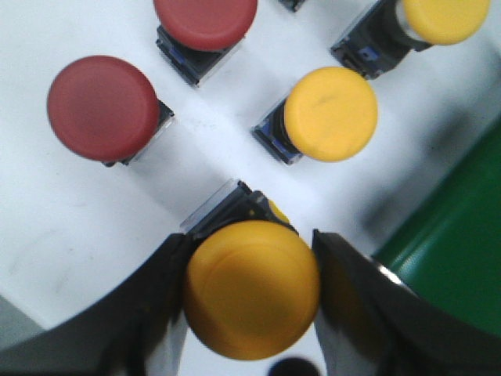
Jaw opening for the yellow button at (253, 280)? Reply in plain English.

The span of the yellow button at (253, 280) from edge to edge is 3.6 centimeters.

Between the yellow button at (253, 280) and the round amber-yellow push button at (441, 21), what's closest to the camera? Reply in plain English.

Looking at the yellow button at (253, 280) and the round amber-yellow push button at (441, 21), the camera sits closer to the yellow button.

Find the real distance, not the image one, between the red button at (103, 110) and the round amber-yellow push button at (441, 21). Reply in plain English.

A string stretched from the red button at (103, 110) to the round amber-yellow push button at (441, 21) would measure 13.5 centimeters.

